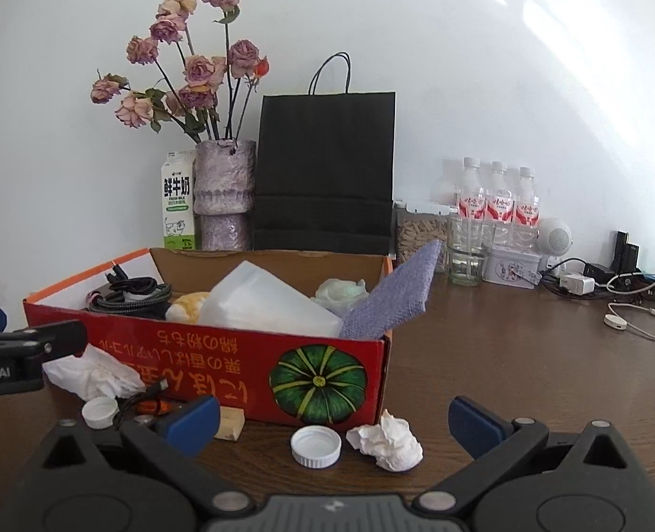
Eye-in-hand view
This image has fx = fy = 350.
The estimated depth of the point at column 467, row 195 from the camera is 63.7 centimeters.
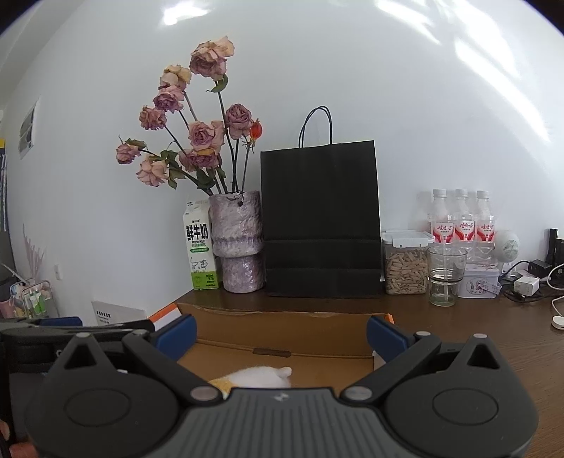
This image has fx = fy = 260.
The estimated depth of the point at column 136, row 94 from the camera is 70.5 centimeters.
